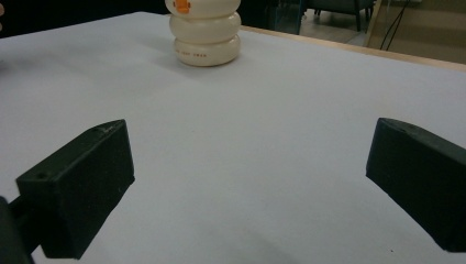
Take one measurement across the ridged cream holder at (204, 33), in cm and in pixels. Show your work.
Actual size ≈ 9.0 cm
Edges: (173, 33), (237, 33)
Apparent size = 237 - 173 = 64 px
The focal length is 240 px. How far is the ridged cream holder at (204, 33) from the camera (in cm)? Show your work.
Depth = focal length · actual size / apparent size = 240 · 9.0 / 64 = 33.8 cm
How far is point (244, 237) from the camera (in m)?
0.142
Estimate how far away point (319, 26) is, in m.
3.105
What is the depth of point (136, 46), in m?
0.430
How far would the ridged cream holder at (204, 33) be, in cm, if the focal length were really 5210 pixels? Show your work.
Depth = focal length · actual size / apparent size = 5210 · 9.0 / 64 = 732.7 cm
